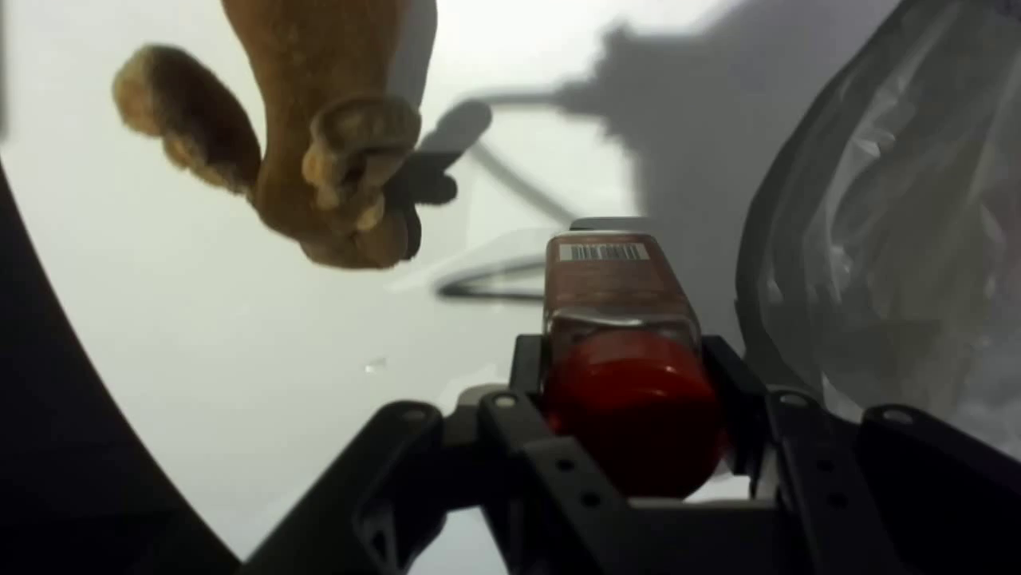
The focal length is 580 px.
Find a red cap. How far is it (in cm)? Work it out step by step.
Position in the image: (628, 396)
Opposite edges: (574, 345), (711, 472)
Size in pixels = √((711 - 574)² + (472 - 345)²) = 187 px
True size ≈ 4.4 cm
Distance = focal length · true size / size in pixels = 580 · 4.4 / 187 = 13.6 cm
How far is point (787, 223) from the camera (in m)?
0.24
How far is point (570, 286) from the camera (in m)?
0.18
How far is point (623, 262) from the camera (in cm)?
19.3
